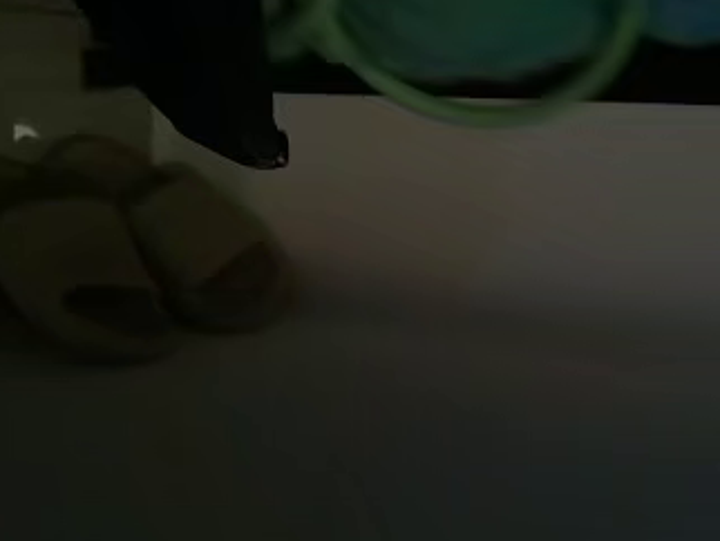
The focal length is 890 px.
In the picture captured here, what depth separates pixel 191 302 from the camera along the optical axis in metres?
0.816

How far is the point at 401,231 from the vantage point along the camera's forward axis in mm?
826

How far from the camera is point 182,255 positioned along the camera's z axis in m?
0.819

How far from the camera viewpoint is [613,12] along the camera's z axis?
0.271 feet

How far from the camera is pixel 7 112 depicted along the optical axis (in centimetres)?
89.4

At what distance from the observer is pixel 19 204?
80.5 cm

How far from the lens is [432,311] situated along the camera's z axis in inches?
32.25

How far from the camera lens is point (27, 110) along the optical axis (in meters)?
0.909

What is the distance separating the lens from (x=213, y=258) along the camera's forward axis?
32.51 inches
